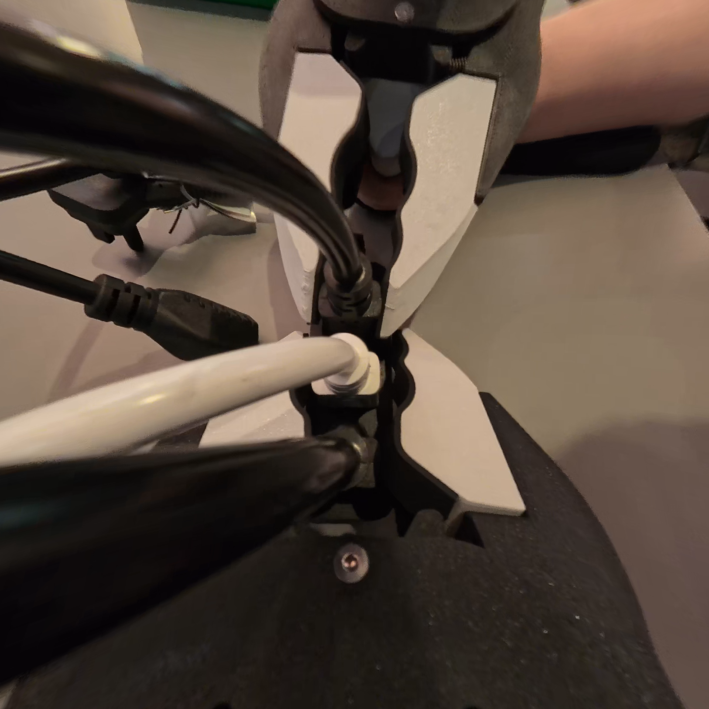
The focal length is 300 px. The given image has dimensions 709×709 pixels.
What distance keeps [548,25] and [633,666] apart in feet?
0.996

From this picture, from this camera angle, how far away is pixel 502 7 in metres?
0.095

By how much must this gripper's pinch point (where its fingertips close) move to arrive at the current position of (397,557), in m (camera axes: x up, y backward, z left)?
(-0.043, 0.094, -0.008)

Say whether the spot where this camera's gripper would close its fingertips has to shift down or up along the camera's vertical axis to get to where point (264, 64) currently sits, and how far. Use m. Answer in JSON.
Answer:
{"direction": "up", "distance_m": 0.093}

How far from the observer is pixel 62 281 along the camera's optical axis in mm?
100

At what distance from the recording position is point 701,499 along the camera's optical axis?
0.492 feet

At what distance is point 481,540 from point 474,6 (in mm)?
153

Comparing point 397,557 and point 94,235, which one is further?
point 94,235

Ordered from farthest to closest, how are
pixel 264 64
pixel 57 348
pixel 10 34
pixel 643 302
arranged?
pixel 643 302 > pixel 57 348 > pixel 264 64 > pixel 10 34

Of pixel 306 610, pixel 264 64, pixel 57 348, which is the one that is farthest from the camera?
pixel 57 348

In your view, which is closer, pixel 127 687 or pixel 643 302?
pixel 127 687

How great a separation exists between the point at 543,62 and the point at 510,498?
26.4 centimetres

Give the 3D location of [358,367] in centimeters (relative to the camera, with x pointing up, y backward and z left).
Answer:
(-0.4, -8.9, -0.1)

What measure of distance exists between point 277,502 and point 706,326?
27.8cm

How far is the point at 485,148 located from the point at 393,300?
0.059 metres

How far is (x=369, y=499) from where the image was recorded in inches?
5.49

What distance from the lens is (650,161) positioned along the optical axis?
0.243 metres

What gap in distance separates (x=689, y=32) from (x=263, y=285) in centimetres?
30.9

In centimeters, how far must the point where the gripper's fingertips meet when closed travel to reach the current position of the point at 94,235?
15.7

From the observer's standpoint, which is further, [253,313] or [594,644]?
[253,313]

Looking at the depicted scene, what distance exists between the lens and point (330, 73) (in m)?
0.103

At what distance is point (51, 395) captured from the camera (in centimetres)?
14.7

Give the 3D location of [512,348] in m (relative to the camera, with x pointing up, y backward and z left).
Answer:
(0.004, -0.174, -0.092)

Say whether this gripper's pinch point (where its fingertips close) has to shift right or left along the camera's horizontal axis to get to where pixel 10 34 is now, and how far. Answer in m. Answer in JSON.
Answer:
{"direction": "left", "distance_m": 0.027}

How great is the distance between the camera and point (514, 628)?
4.3 centimetres

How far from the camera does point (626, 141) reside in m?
0.222

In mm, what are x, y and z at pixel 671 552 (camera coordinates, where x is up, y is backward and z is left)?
(-93, -140, -150)
